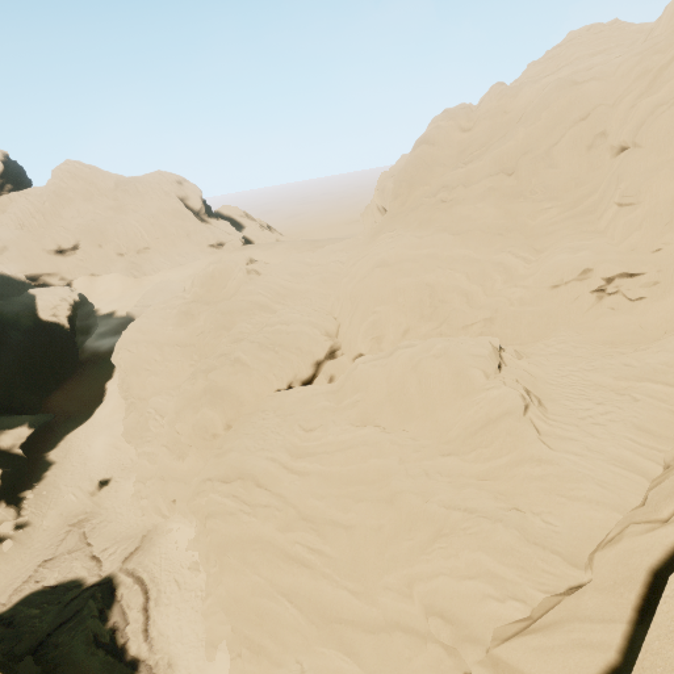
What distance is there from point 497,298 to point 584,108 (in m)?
11.2

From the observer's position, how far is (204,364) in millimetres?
31909

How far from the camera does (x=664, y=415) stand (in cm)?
1580

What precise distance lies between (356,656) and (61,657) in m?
19.3

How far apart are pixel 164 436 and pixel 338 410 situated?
63.8 feet

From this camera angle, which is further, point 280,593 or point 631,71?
point 631,71

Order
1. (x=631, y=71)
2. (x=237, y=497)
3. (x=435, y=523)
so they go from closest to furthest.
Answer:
(x=435, y=523), (x=237, y=497), (x=631, y=71)

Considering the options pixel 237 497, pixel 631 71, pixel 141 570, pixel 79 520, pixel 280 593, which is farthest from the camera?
pixel 79 520

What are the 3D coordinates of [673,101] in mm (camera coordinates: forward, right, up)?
(19872, 14962, 10523)

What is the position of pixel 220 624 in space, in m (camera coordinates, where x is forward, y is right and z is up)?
(22.55, -6.43, -15.71)

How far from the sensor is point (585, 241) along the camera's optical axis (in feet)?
73.4

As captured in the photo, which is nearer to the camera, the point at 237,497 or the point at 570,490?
the point at 570,490

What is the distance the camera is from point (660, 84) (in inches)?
826

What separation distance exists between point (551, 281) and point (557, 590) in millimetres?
15018

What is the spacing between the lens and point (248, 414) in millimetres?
25266

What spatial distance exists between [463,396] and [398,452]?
11.9ft

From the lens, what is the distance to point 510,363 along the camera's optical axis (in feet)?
61.2

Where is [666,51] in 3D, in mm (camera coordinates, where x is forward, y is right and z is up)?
(21620, 15973, 13891)

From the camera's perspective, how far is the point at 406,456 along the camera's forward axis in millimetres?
17927

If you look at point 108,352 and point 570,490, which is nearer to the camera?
point 570,490

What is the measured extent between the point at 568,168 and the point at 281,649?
2822 cm

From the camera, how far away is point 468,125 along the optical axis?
97.4 feet

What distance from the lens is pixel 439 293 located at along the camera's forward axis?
965 inches
